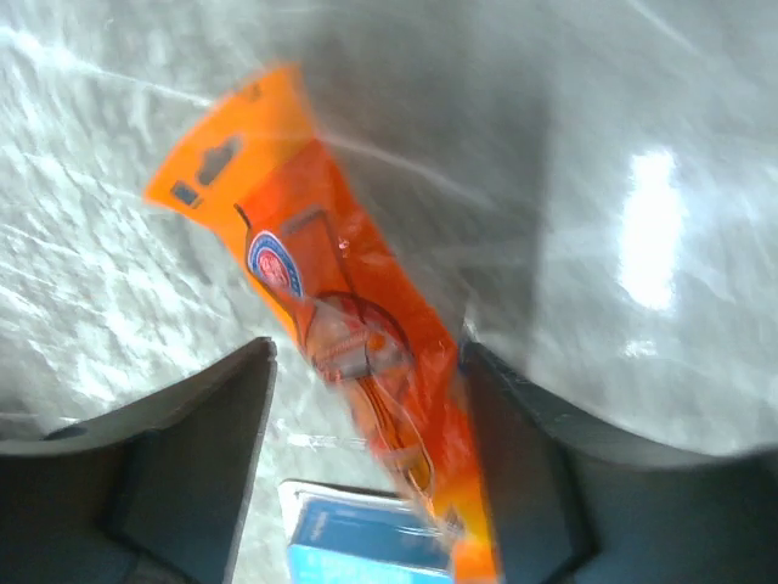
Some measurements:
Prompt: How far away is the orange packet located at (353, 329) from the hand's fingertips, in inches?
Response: Approximately 0.6 inches.

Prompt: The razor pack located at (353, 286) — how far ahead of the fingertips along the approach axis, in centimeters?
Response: Roughly 0.5 centimeters ahead of the tips.

